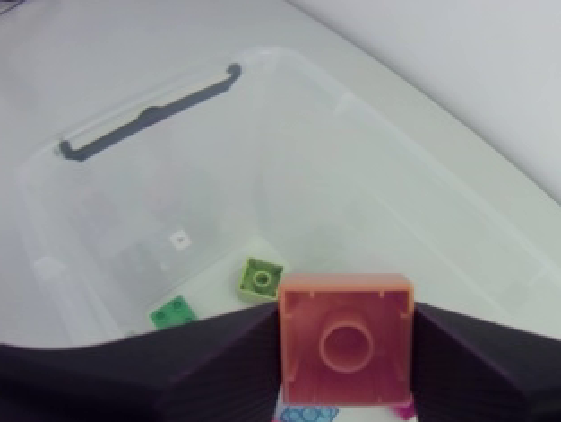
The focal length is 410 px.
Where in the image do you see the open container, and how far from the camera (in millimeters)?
(135, 169), 242 millimeters

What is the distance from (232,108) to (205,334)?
0.21 meters

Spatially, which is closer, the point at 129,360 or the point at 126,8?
the point at 129,360

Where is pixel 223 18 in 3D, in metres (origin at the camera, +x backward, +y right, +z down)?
(-0.608, -0.103, -0.308)

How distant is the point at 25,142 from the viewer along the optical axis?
1.411ft

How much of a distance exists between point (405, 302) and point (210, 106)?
0.640 feet

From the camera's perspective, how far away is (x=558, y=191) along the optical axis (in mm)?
426

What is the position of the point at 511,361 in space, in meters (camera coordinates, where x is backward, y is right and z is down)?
(-0.047, 0.031, 0.021)

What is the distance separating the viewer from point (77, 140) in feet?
0.67

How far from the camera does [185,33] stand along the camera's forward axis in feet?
1.90

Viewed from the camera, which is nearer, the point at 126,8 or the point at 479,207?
the point at 479,207

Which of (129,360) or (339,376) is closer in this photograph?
(129,360)

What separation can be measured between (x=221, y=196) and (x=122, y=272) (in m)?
0.10

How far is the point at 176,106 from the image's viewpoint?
23.6 cm

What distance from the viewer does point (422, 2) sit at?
45.8 cm

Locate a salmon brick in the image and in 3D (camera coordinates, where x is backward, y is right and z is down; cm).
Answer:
[345,327], at (-9.4, 1.5, 2.8)

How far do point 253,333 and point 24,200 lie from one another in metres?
0.15

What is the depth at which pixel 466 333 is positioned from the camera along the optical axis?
2.47 inches

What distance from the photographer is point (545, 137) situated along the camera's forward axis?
1.340 ft
